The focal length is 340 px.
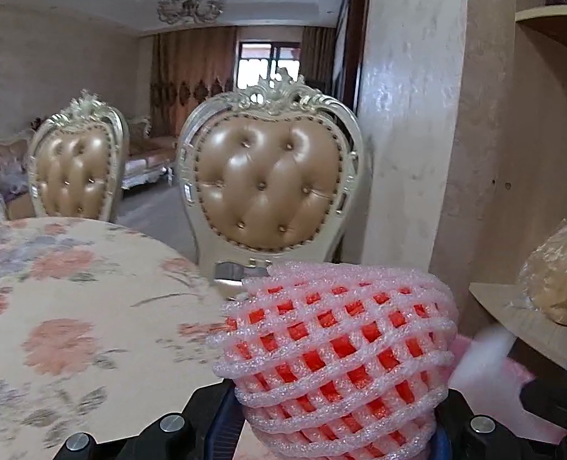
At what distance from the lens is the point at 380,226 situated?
745 mm

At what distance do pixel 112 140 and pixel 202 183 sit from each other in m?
0.45

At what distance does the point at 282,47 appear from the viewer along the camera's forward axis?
4801 millimetres

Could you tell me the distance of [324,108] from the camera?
904mm

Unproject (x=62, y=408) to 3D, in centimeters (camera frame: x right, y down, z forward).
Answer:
(-19.2, 13.6, 20.5)

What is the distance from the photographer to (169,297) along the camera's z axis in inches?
15.02

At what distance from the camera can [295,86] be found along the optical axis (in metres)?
0.92

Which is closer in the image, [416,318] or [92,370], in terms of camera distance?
[416,318]

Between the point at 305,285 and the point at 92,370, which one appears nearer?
the point at 305,285

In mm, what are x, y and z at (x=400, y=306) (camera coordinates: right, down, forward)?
(33, 21, 88)

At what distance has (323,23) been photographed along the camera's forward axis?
404.1 cm

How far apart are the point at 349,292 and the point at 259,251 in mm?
899

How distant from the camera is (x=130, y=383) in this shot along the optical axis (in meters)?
0.24

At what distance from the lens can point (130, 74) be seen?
4.74 meters

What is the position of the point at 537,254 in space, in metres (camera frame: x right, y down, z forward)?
(0.302, 0.019, 0.318)

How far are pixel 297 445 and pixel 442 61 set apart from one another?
1.586ft

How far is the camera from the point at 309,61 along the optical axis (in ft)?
15.14

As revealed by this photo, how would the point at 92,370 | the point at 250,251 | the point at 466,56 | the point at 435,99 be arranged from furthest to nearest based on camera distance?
the point at 250,251 → the point at 435,99 → the point at 466,56 → the point at 92,370

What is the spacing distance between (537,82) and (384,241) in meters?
0.46

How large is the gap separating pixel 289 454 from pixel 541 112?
1.433ft

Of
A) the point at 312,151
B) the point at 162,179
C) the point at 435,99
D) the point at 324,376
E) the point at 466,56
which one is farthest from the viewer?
the point at 162,179

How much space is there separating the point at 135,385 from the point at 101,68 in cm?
513.3

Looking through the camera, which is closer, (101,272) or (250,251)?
(101,272)
